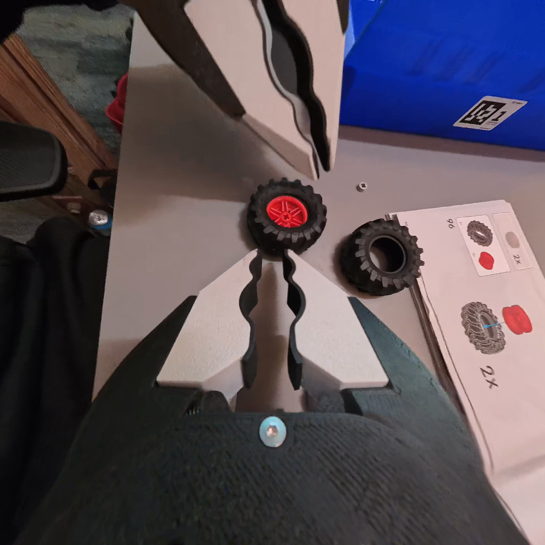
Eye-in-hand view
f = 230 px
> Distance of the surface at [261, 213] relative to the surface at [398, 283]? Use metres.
0.106 m
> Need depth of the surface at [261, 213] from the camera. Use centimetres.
15.7 cm
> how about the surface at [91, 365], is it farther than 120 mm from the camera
yes
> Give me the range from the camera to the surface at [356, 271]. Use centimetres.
16.0 cm
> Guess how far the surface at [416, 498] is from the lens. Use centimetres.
4.1 cm
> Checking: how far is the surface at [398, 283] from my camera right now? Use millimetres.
156 mm
